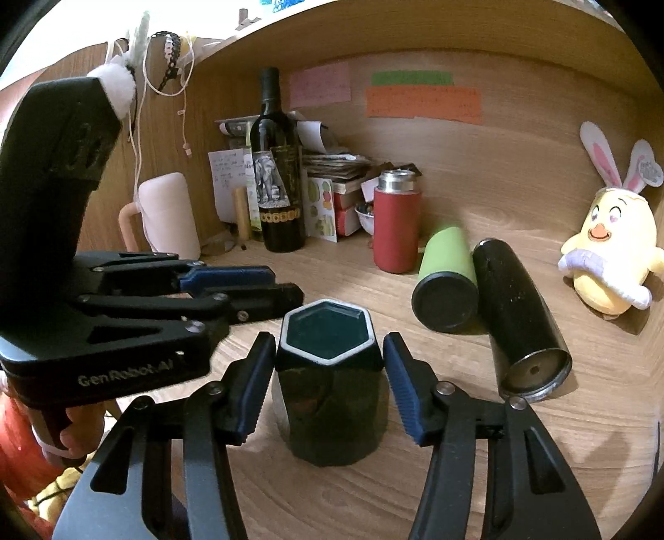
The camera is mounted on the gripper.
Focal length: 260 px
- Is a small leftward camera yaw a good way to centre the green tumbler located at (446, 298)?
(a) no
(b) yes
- a
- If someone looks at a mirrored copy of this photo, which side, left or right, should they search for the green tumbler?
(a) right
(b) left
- b
